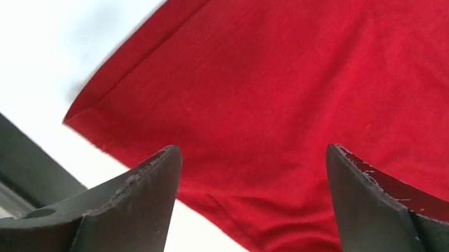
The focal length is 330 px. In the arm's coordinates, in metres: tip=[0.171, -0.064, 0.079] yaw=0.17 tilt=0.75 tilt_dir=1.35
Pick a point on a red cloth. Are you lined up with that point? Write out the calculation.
Red cloth: pixel (358, 31)
Spot straight below the gripper: (214, 119)
Offset right in the image ≈ 0.109 m
Offset up in the image ≈ 0.058 m
Image right, in the arm's axes = (cos(yaw), sin(yaw)) = (cos(0.17), sin(0.17)) = (0.986, 0.169)
Image up, in the arm's axes = (-sin(yaw), cos(yaw)) = (-0.169, 0.986)
Move = offset right * image right + offset up * image up = 0.109 * (0.986, 0.169) + 0.058 * (-0.169, 0.986) = (0.098, 0.076) m
New position = tip + move = (0.171, -0.064) + (0.098, 0.076) = (0.269, 0.012) m
Length of the move = sqrt(0.098^2 + 0.076^2) = 0.124 m
Lined up (within 0.02 m)? 0.124 >= 0.02, so no
